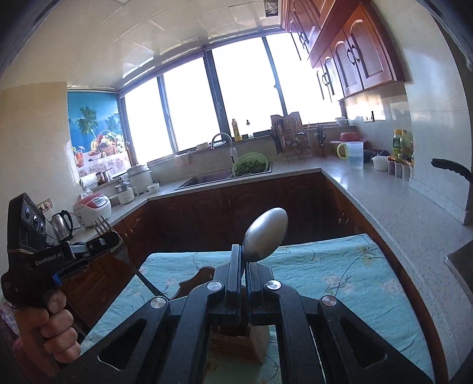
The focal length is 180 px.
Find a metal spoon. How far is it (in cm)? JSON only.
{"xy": [265, 235], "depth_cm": 10.2}
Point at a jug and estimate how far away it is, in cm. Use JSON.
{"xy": [354, 148], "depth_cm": 90.4}
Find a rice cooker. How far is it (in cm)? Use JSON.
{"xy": [87, 209], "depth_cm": 94.5}
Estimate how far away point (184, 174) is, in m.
1.908
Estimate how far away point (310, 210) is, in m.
1.253
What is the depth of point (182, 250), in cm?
160.6
